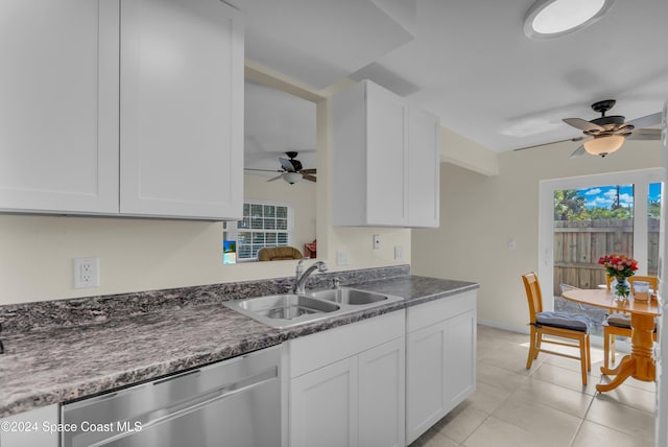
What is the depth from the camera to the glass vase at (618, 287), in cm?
260.0
